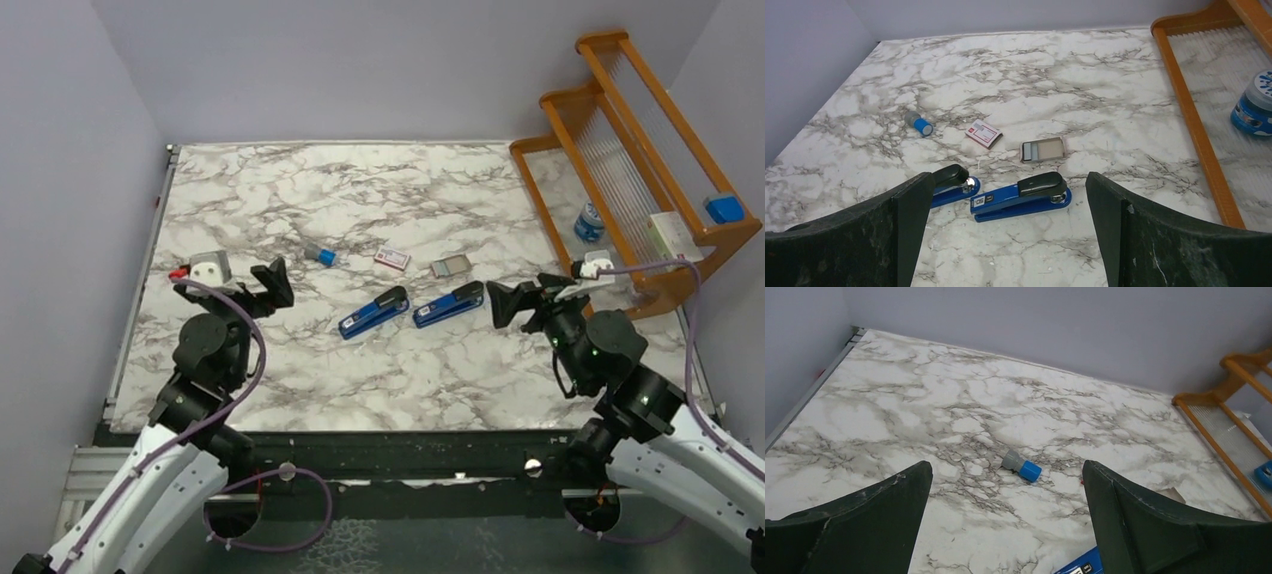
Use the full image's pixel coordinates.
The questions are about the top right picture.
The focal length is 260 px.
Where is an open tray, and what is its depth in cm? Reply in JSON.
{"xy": [1025, 151], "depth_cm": 45.0}
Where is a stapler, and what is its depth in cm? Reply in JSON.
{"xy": [1022, 194], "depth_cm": 35.7}
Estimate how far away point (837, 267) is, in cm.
7.0
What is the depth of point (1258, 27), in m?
0.293
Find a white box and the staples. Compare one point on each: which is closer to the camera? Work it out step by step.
White box: at (983, 133), depth ≈ 49.6 cm
Staples: at (1043, 150), depth ≈ 45.0 cm
Depths: 45.0 < 49.6
Closer to the camera: staples
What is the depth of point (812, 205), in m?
0.505
